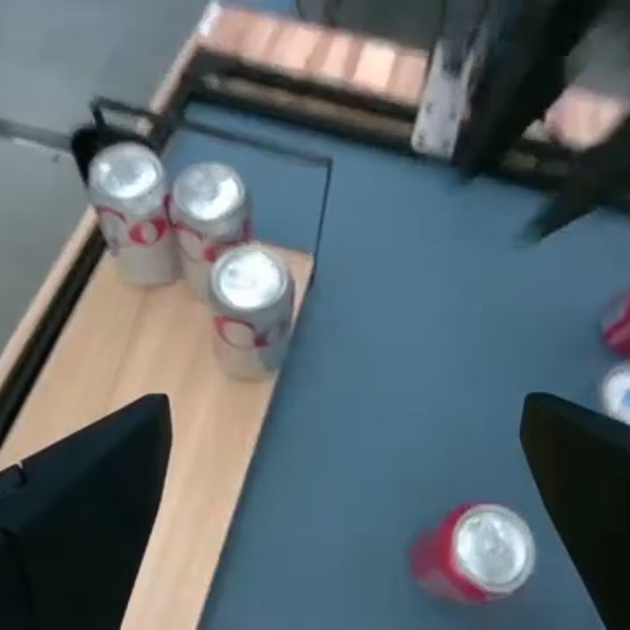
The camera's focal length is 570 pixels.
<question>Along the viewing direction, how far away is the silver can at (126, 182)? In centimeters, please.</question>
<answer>45.5 cm</answer>
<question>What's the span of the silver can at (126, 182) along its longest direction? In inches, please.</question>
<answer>5.1 in</answer>
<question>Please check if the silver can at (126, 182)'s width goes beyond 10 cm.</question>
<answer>no</answer>
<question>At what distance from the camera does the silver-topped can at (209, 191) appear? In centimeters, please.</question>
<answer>46.0 cm</answer>
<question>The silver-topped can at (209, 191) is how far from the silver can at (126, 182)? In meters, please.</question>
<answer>0.066 m</answer>
